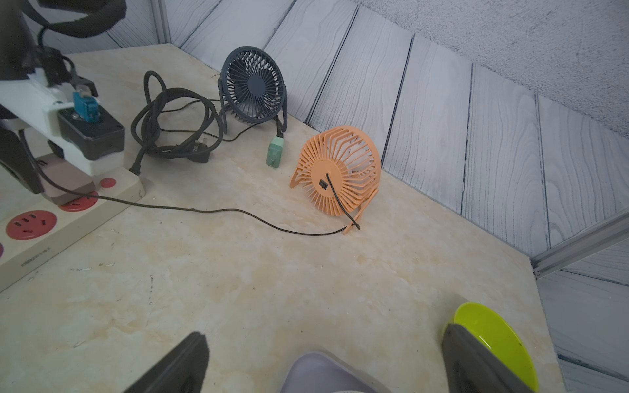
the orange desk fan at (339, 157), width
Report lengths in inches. 5.3 inches
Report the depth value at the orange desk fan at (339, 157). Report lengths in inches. 13.3 inches
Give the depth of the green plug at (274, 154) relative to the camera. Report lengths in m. 0.416 meters
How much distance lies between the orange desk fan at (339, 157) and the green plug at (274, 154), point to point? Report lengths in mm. 139 millimeters
